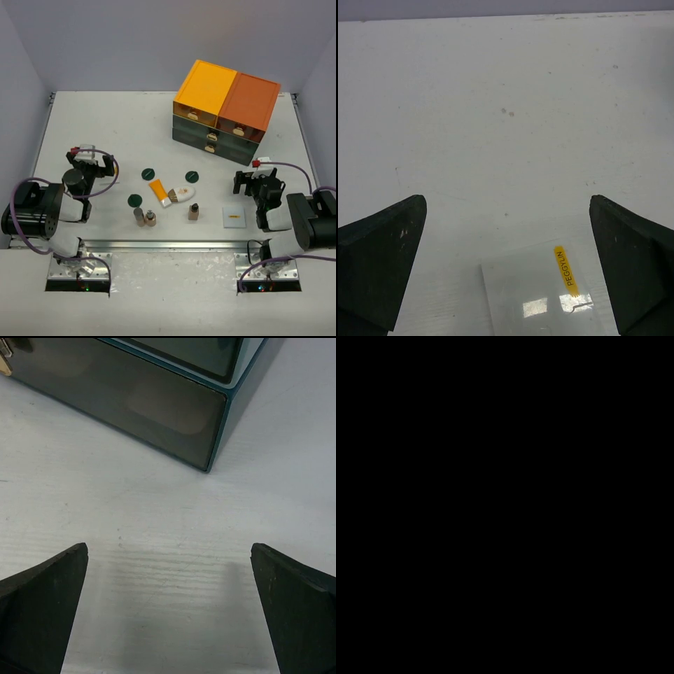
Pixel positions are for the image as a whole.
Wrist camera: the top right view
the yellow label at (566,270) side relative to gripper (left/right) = Right.
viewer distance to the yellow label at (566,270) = 8 in.
